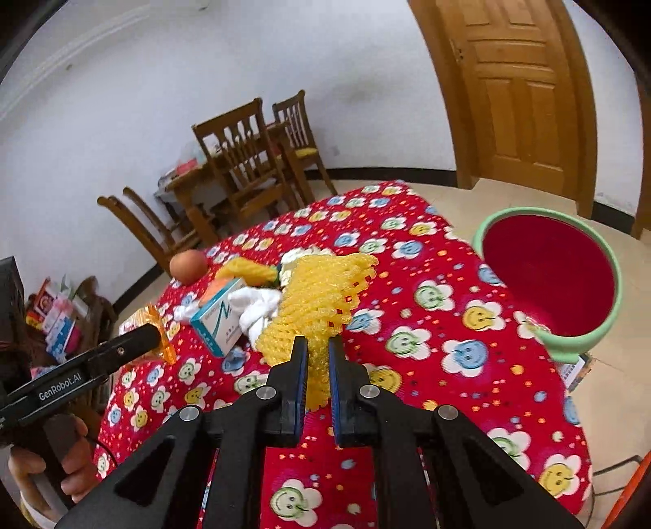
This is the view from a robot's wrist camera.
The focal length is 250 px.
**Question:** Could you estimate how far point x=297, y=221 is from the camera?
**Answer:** It's 47.3 centimeters away.

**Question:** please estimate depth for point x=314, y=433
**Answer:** I'd estimate 16.8 centimeters.

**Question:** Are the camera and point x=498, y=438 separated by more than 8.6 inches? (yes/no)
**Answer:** No

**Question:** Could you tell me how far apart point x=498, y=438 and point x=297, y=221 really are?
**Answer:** Estimated: 45.2 centimeters.

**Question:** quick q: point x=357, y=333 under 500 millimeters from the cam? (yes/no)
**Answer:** Yes

